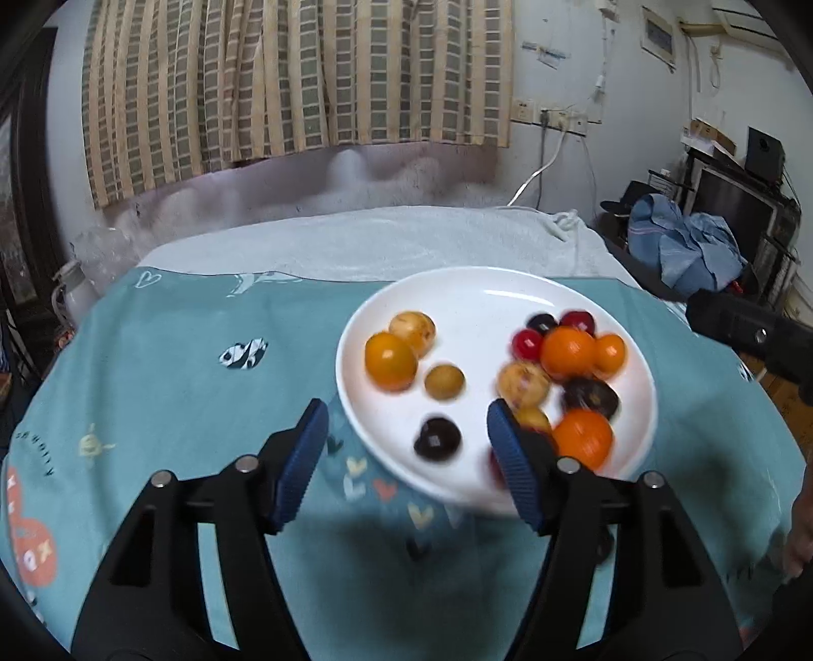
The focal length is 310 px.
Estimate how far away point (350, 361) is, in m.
0.223
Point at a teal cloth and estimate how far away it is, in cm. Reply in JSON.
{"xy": [168, 366], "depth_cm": 23.9}
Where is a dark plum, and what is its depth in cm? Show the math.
Pixel: (437, 439)
Edges: (429, 461), (448, 419)
Span in the image = √((448 − 429)² + (461 − 419)²) = 46 px
Actual span ≈ 2.7 cm
Distance from the camera = focal length × actual span / span in the image = 310 × 2.7 / 46 = 18.2 cm
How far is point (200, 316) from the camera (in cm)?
29.9
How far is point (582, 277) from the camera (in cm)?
33.8
